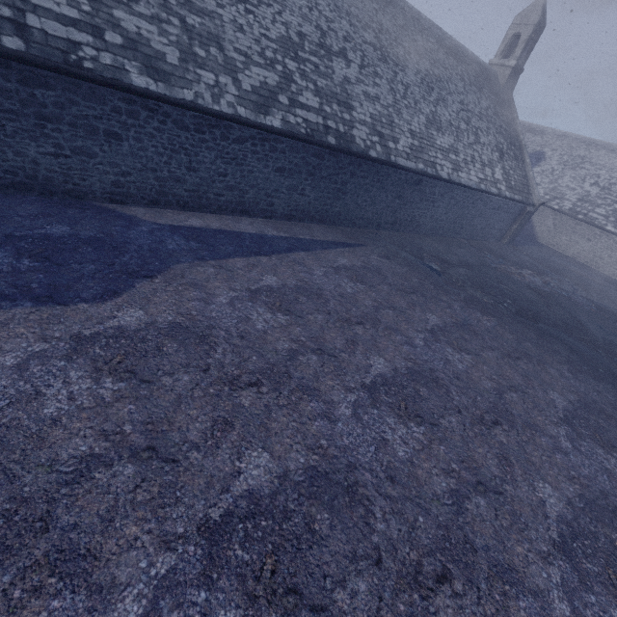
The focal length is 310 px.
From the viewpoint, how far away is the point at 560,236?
26734 millimetres

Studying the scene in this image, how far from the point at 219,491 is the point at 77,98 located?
8.55 meters

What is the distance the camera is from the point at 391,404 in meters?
5.49

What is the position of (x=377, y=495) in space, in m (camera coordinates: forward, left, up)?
(4.05, -0.91, -2.45)

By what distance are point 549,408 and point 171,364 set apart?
313 inches

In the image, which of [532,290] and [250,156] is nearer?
[250,156]

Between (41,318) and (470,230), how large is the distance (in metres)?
20.5

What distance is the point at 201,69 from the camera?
26.6 ft

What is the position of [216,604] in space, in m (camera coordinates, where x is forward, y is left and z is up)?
(2.77, 0.83, -2.66)

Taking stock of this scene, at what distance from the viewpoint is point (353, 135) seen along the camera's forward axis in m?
11.2

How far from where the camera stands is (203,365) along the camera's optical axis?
16.1 ft

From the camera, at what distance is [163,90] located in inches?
292

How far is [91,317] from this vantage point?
4.99m

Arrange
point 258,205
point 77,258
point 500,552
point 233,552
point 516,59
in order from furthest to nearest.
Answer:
1. point 516,59
2. point 258,205
3. point 77,258
4. point 500,552
5. point 233,552

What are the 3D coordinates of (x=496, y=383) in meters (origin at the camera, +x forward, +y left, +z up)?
(7.08, -4.32, -1.71)

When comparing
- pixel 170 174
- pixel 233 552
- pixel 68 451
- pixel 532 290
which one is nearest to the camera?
pixel 233 552

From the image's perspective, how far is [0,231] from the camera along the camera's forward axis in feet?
19.8

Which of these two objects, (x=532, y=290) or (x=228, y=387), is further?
(x=532, y=290)

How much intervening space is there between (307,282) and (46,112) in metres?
6.87

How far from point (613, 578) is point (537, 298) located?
1182 centimetres

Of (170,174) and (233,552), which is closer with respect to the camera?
(233,552)

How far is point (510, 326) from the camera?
10023 millimetres

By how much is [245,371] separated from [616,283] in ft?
96.7
